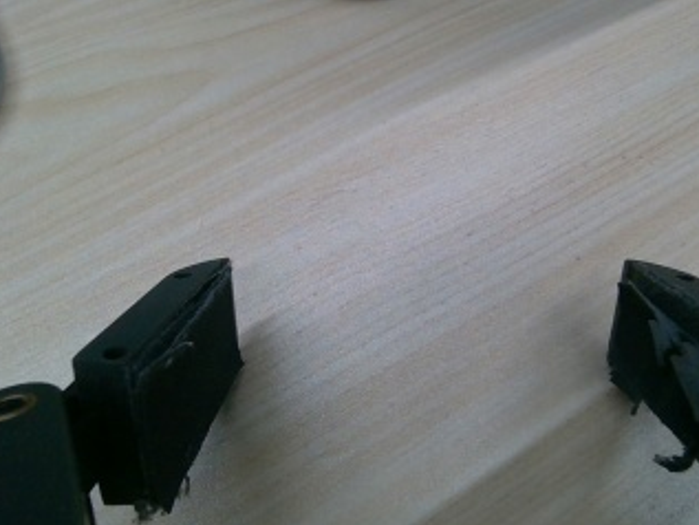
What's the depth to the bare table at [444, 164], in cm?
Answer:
12.6 centimeters.
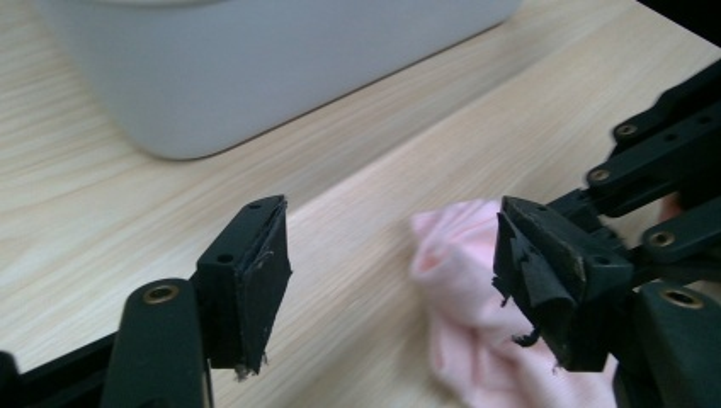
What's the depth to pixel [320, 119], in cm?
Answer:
19.5 centimeters.
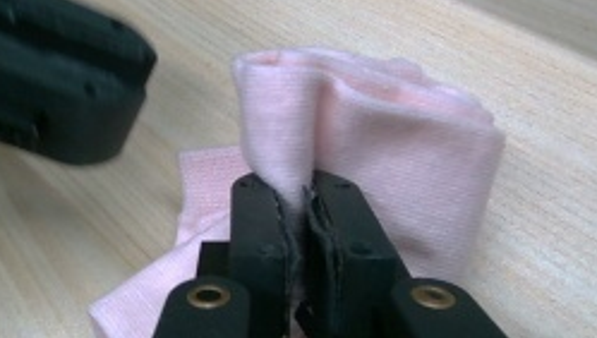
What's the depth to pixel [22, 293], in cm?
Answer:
13.5 centimeters.
